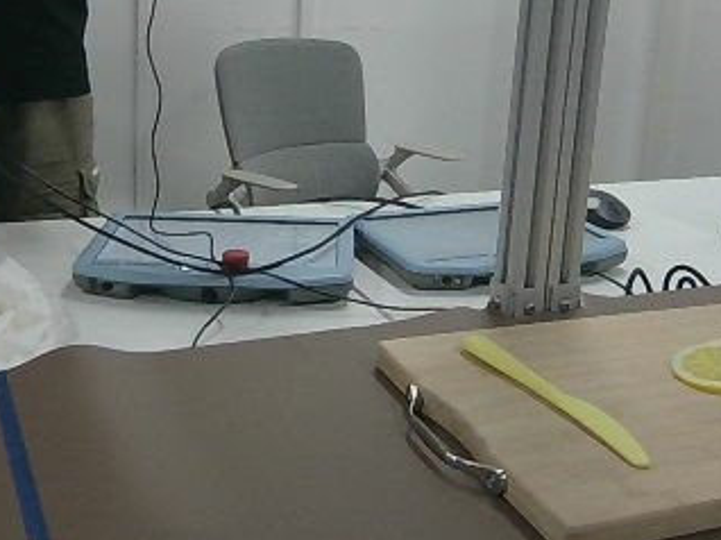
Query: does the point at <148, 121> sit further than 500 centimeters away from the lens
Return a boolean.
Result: false
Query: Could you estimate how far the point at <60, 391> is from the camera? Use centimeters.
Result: 65.5 centimeters
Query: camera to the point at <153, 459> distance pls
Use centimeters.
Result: 59.1 centimeters
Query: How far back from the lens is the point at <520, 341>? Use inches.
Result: 28.8 inches
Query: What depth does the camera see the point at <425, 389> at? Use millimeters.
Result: 654 millimeters
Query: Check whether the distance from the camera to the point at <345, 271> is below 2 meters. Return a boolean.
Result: true
